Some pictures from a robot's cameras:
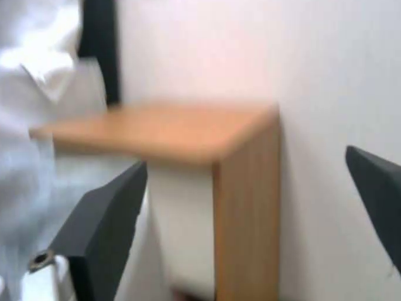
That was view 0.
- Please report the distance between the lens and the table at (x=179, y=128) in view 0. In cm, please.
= 50.6
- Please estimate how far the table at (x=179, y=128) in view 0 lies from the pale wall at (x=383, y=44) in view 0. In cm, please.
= 41.6
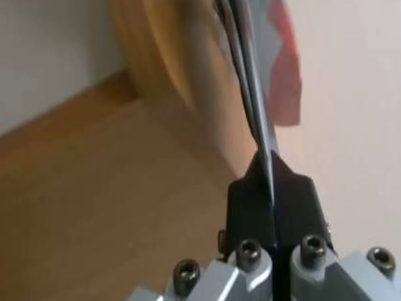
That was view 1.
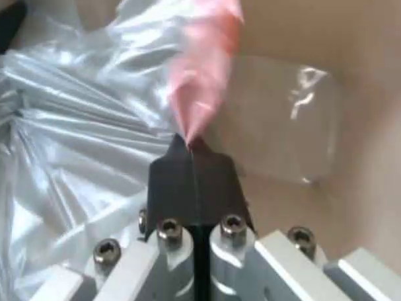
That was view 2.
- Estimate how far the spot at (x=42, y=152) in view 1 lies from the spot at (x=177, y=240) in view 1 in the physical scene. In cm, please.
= 12.7
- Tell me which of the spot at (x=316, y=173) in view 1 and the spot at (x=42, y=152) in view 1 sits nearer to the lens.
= spot at (x=42, y=152) in view 1
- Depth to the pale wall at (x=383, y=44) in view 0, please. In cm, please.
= 52.0
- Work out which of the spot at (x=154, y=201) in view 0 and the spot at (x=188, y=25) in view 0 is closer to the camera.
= spot at (x=154, y=201) in view 0
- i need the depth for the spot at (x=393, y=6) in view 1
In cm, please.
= 41.8
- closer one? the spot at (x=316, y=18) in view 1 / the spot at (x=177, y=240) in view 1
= spot at (x=177, y=240) in view 1
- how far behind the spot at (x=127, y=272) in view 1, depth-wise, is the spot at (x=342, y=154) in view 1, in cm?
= 12.3
